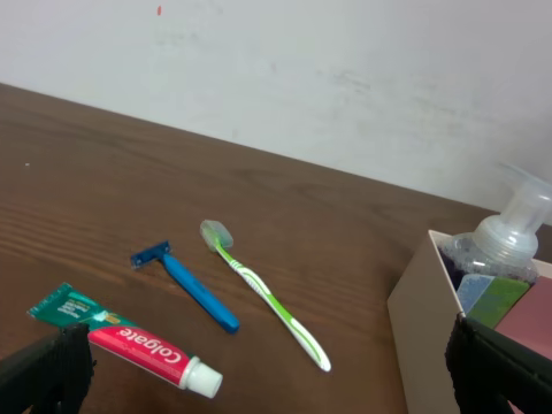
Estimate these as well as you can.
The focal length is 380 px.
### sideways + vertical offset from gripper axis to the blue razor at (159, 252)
Left: 3.8 in, down: 4.6 in.

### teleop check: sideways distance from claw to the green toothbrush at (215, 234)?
Left: 1.9 in.

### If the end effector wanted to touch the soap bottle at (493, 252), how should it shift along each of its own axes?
Right: 7.0 in, down: 3.3 in, forward: 6.8 in.

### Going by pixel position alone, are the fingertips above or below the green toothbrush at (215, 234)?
Below.

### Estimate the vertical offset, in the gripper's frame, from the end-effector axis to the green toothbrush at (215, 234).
Down: 4.8 in.

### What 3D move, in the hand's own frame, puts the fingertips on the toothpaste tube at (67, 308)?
Left: 5.7 in, down: 4.5 in, forward: 5.6 in.

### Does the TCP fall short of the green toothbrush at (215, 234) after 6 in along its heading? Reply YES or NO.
YES.

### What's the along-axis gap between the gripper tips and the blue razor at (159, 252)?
8.7 in.

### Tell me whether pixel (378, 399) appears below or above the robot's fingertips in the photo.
Below.

